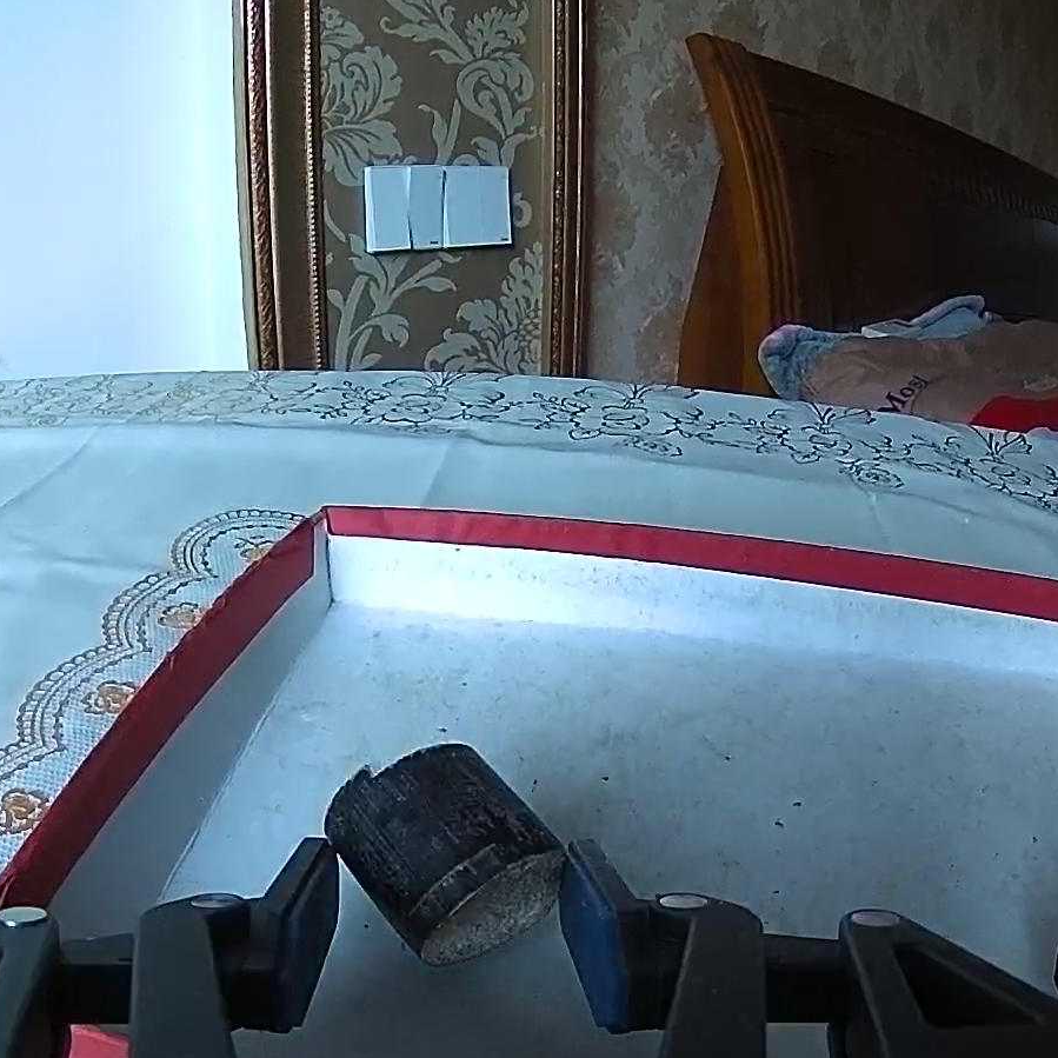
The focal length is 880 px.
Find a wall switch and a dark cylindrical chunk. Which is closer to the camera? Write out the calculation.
Wall switch: at (473, 191), depth ≈ 83.8 cm
Dark cylindrical chunk: at (454, 860), depth ≈ 13.7 cm
Compare the depths: 13.7 < 83.8
Closer to the camera: dark cylindrical chunk
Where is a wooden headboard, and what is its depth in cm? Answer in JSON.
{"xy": [853, 207], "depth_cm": 110.4}
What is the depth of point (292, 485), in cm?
39.3
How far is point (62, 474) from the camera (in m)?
0.42
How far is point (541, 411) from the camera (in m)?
0.49
